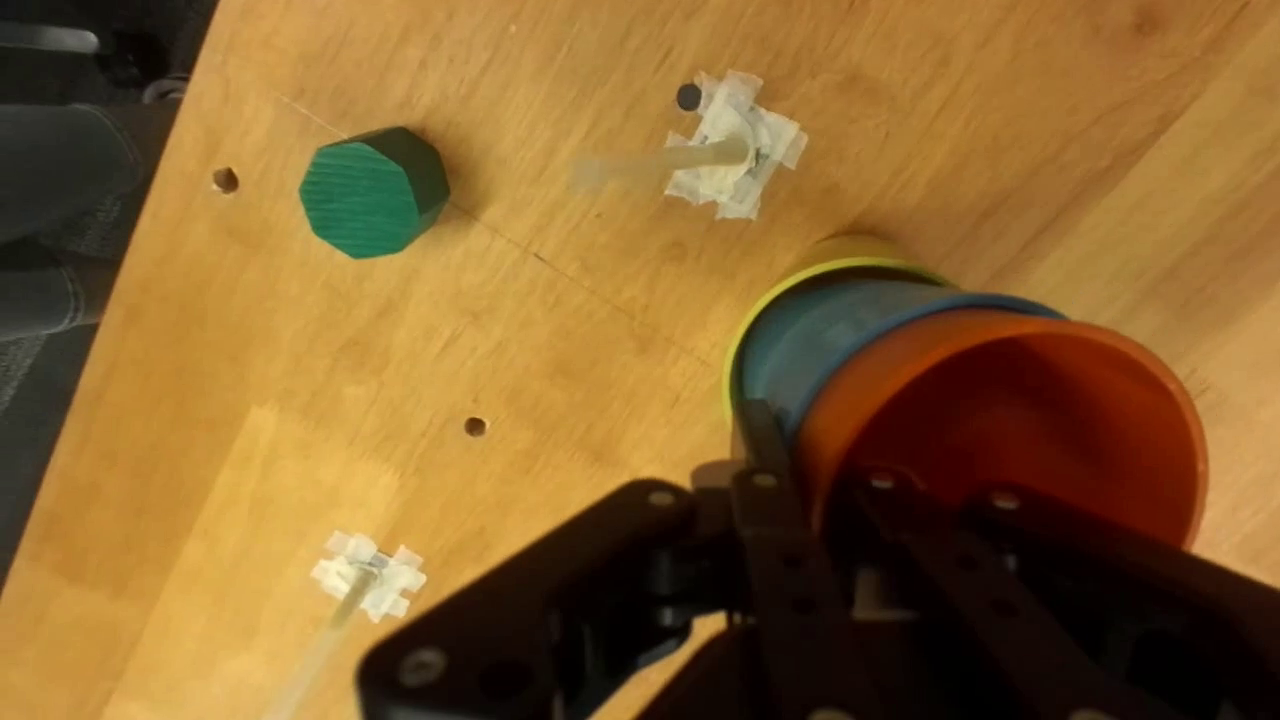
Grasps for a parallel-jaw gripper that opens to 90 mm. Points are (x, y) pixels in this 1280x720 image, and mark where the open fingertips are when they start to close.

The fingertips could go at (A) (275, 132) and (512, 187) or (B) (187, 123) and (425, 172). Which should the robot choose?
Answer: A

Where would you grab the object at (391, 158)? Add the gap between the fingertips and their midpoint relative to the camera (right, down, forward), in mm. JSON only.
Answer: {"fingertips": [[345, 105], [436, 260]], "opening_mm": 61, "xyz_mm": [-90, -64, 263]}

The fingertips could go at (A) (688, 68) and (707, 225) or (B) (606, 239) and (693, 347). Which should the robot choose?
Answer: A

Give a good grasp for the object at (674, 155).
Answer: [[701, 197], [705, 101]]

